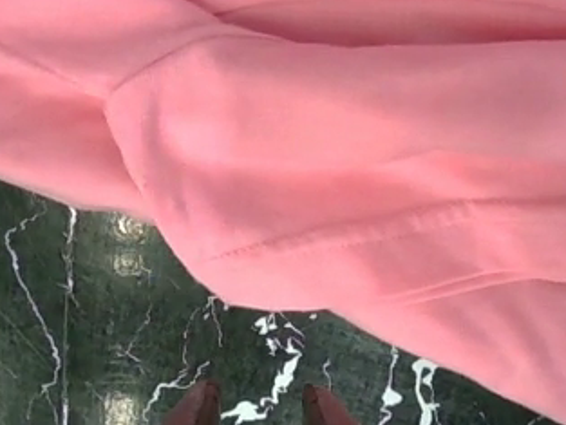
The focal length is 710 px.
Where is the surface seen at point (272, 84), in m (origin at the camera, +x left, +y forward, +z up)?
(0.003, 0.200, 0.035)

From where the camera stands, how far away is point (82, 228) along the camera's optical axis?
25.4 centimetres

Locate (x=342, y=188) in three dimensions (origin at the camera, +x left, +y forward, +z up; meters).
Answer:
(-0.017, 0.211, 0.006)

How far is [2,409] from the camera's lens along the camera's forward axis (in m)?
0.293

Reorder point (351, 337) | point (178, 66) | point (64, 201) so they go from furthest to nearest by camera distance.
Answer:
point (351, 337), point (64, 201), point (178, 66)

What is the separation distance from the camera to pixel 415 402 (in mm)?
255

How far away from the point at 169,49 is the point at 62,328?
4.89 inches

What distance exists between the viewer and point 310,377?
0.259 meters

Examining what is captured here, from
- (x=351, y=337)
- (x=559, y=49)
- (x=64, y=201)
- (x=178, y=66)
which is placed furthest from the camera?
(x=351, y=337)

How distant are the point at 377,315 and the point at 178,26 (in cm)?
10.3

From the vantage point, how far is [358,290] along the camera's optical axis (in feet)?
0.705

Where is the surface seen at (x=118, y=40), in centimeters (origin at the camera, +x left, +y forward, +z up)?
(4.7, 21.0, 4.9)

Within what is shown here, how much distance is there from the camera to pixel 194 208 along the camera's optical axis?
0.207m

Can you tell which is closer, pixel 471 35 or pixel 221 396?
pixel 471 35

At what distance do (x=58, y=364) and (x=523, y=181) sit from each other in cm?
18.8

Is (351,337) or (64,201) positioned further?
(351,337)

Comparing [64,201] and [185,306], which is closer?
[64,201]

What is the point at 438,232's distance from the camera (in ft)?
0.698

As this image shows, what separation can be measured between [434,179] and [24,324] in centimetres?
16.8

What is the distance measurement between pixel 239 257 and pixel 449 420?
0.350 feet

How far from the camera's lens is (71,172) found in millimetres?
223

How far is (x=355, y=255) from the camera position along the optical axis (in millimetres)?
213

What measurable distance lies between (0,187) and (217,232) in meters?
0.094
